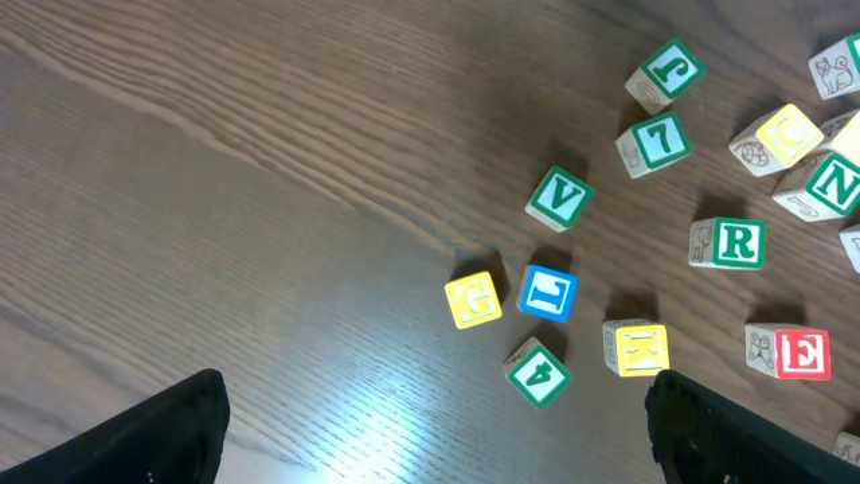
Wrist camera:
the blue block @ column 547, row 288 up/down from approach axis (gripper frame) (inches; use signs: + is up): -2.9
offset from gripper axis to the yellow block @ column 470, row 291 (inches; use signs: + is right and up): +1.0, -3.0
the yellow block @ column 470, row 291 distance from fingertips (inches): 7.2
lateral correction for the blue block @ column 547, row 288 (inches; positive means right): +2.8
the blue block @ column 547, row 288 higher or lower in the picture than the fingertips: higher
